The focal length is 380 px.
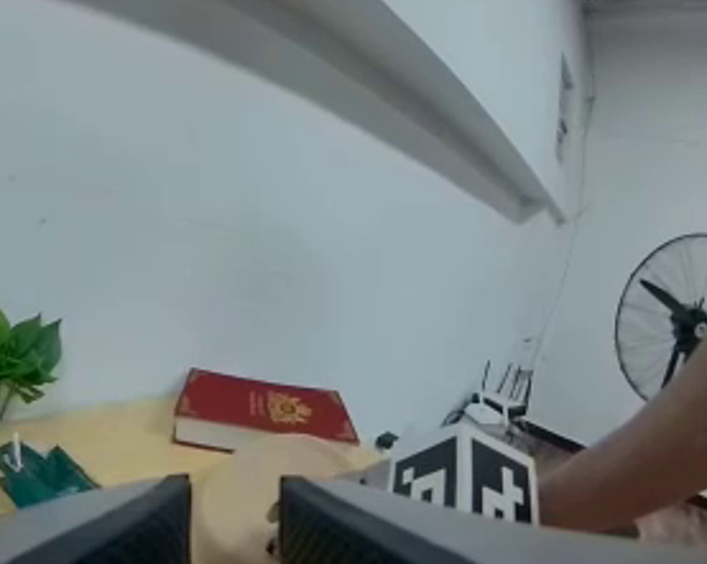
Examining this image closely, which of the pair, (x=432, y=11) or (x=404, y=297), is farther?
(x=404, y=297)

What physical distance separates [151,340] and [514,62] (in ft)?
4.617

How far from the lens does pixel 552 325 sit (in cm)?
276.5

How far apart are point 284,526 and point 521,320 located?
2952 mm

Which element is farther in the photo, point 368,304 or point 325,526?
point 368,304

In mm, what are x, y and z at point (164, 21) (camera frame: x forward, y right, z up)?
(462, -258, 398)

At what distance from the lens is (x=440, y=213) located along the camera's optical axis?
4.341 ft

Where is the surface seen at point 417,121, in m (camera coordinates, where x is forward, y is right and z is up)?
(1.090, 0.195, 0.456)

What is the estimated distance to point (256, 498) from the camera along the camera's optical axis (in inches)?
13.49

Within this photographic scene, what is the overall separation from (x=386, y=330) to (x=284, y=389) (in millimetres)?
566

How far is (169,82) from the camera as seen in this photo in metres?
0.494

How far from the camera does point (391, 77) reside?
938 millimetres

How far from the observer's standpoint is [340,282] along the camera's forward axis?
0.946m

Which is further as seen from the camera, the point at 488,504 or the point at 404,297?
the point at 404,297

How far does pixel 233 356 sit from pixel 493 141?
114.9 centimetres

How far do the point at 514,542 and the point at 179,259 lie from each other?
0.600 metres

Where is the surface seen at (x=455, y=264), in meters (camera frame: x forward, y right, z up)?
(1.521, 0.393, 0.068)

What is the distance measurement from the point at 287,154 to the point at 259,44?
0.688 ft

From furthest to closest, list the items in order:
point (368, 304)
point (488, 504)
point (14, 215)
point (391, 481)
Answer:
point (368, 304) > point (14, 215) > point (391, 481) > point (488, 504)

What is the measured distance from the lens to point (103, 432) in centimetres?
45.2

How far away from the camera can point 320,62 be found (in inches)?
29.08

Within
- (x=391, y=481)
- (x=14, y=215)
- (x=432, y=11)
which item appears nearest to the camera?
(x=391, y=481)

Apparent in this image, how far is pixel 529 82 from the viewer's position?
1423mm
